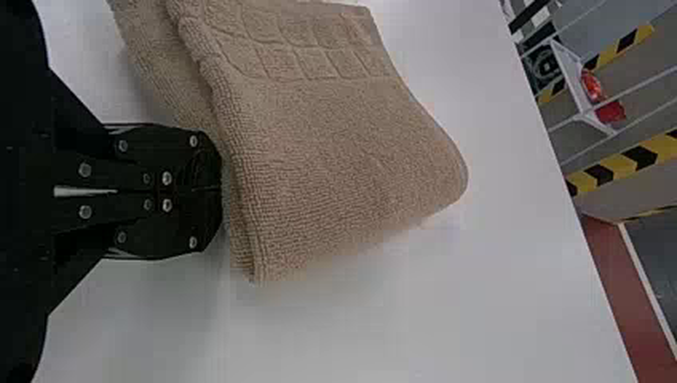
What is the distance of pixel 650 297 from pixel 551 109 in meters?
1.395

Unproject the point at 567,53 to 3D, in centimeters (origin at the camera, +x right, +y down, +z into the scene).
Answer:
(117.6, -71.8, 180.4)

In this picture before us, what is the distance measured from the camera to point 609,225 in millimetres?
2351

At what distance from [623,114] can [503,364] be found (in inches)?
77.96

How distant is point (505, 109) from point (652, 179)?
2.073m

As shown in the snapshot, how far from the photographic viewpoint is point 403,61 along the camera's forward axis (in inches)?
13.42

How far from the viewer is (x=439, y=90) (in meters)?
0.354

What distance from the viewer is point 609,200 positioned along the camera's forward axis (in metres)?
2.079

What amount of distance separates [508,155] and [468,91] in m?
0.083

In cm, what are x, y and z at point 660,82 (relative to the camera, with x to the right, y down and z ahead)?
(153.4, -52.4, 166.9)

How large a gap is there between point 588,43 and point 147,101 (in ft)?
8.247

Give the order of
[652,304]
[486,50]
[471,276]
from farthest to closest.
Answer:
[652,304]
[486,50]
[471,276]

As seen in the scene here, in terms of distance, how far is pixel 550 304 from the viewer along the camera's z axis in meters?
0.297

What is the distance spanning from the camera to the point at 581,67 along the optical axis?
5.914 feet

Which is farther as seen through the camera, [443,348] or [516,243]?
[516,243]

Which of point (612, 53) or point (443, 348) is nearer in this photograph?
point (443, 348)

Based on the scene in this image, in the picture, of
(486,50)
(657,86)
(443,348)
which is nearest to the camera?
(443,348)

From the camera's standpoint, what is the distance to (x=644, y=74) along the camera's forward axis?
5.768 feet

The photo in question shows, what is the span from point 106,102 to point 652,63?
2363mm

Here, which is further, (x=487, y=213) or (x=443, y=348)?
(x=487, y=213)

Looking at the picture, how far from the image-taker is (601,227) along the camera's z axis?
2303 millimetres

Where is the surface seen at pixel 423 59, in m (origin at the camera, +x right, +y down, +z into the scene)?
(0.084, -0.137, 0.363)

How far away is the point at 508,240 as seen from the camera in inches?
12.06
